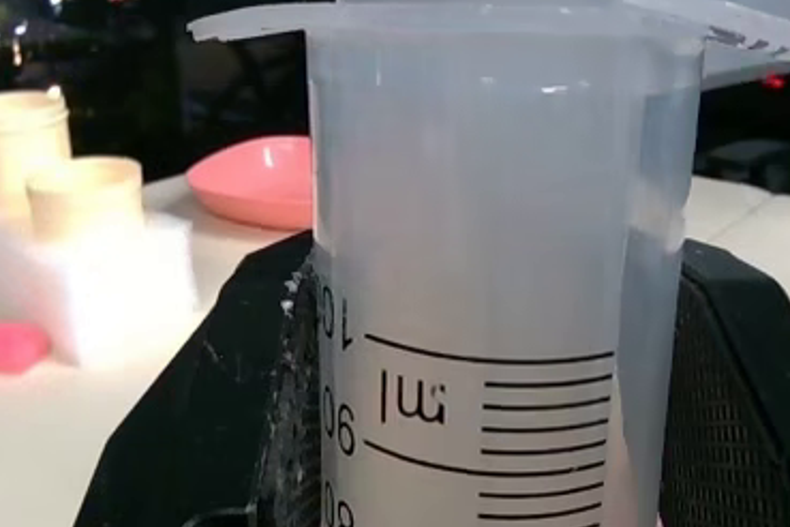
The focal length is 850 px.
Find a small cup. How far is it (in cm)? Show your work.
Pixel: (82, 198)
Edges: (30, 207), (140, 187)
Span in pixels = √((140 - 30)² + (207 - 187)²) = 112 px
Physical span ≈ 5.7 cm
Depth = focal length · physical span / span in pixels = 850 · 5.7 / 112 = 43.3 cm
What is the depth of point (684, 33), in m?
0.073
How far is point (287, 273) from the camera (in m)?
0.084
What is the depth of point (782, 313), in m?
0.074
